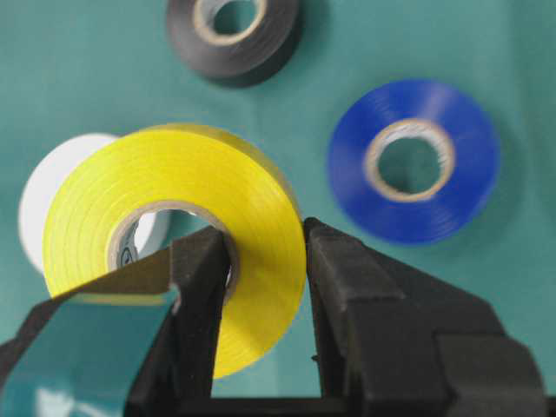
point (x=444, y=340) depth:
8.0 centimeters
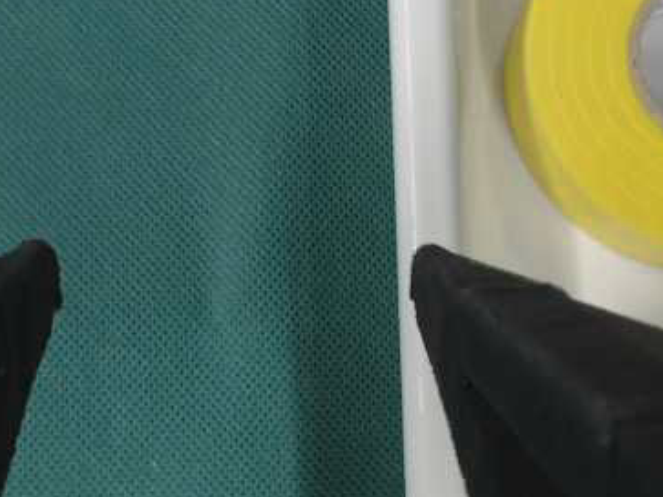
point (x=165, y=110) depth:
23.1 centimeters
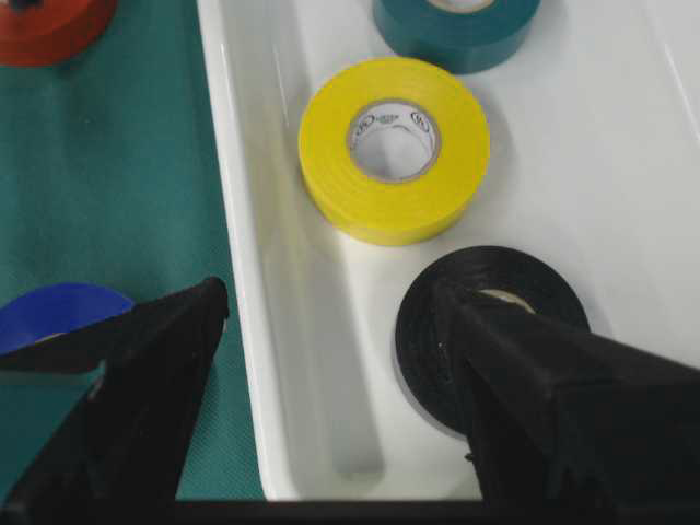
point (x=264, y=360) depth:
22.2 centimeters
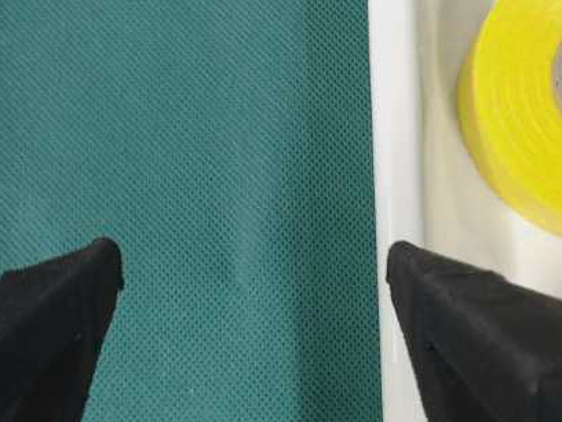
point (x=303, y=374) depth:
21.9 centimeters
